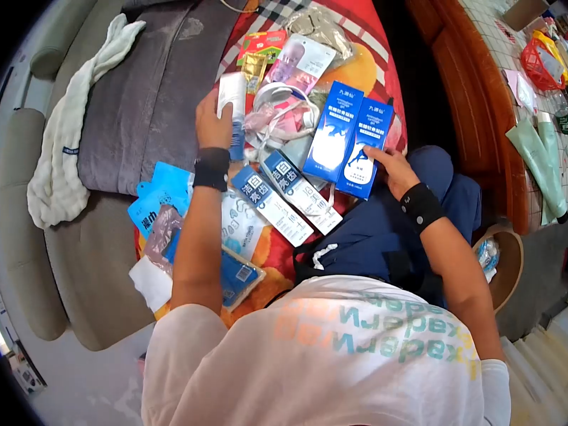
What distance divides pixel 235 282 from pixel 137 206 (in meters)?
0.282

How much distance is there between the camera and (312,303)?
0.650ft

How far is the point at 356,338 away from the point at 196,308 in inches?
6.87

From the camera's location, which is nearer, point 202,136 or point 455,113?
point 202,136

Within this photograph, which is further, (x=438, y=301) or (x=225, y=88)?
(x=225, y=88)

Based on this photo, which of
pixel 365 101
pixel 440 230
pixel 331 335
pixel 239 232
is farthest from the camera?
pixel 239 232

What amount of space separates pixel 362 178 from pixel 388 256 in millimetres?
137

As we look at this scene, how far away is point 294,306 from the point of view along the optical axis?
198 mm

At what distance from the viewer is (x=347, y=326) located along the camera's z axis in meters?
0.172

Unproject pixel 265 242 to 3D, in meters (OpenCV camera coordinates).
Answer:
(-0.039, 0.063, 0.460)

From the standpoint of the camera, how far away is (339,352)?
0.153 m

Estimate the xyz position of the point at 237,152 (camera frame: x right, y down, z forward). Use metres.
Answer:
(-0.089, -0.112, 0.393)

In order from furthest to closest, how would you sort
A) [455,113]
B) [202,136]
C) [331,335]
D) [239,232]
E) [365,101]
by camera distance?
1. [455,113]
2. [239,232]
3. [365,101]
4. [202,136]
5. [331,335]

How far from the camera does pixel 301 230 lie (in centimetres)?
41.2

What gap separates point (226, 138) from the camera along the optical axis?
307 mm

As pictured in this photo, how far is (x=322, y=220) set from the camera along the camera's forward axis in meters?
0.402

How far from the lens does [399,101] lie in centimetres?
38.8

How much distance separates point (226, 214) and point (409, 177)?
0.353 metres

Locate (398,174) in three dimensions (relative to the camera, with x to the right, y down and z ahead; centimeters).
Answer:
(17.9, -6.3, 30.6)

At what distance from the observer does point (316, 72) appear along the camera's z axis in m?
0.378

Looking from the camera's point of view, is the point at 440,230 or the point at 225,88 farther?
the point at 225,88

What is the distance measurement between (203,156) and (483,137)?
2.306ft

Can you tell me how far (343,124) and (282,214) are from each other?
0.197 meters
